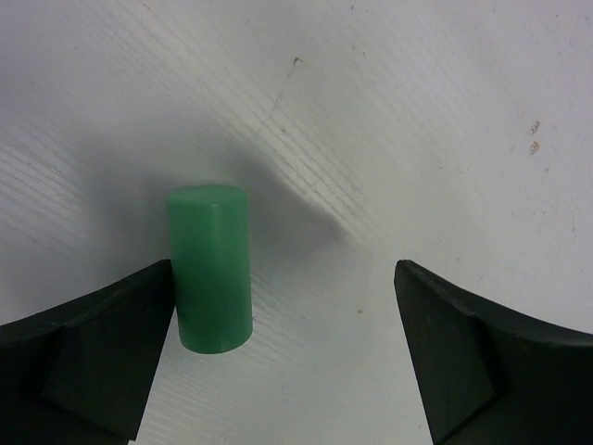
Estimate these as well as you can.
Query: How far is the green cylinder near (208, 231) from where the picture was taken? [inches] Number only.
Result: 4.8
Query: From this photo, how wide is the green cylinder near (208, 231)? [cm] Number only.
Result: 2.7
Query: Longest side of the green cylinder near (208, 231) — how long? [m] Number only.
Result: 0.062
